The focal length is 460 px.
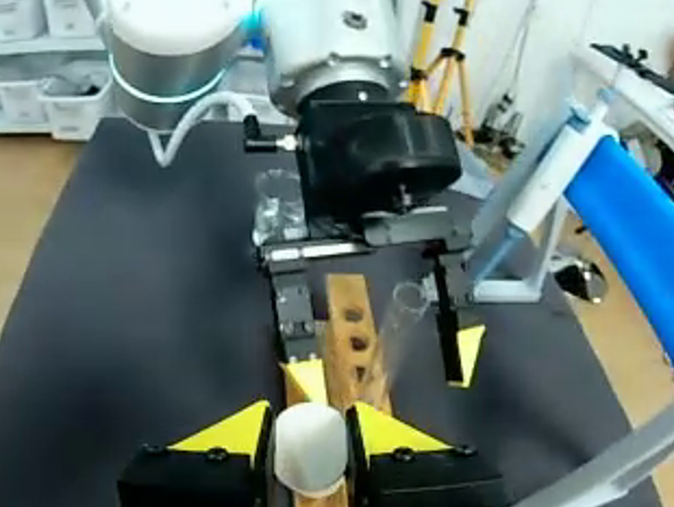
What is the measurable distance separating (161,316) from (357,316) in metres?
0.207

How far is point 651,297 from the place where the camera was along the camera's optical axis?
10.66 inches

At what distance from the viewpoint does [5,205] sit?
153.2cm

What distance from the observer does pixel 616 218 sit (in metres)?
0.314

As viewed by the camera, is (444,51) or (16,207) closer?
(16,207)

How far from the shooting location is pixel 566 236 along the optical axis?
6.853ft

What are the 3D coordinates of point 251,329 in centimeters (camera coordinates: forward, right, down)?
(46.0, -8.7, 7.8)

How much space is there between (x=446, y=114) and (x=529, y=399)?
7.715 feet

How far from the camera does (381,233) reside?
0.267 metres

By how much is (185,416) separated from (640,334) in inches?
78.30

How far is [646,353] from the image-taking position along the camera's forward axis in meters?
1.605

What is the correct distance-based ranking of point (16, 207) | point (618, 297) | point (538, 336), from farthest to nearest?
1. point (618, 297)
2. point (16, 207)
3. point (538, 336)

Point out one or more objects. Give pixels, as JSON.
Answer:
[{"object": "stopper", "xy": [311, 453]}]

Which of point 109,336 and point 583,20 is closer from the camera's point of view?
point 109,336

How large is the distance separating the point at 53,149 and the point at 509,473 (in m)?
2.221

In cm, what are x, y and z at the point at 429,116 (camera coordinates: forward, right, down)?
(21.6, 4.6, -6.7)

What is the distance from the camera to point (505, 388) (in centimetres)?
45.7

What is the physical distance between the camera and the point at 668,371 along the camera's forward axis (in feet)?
5.055
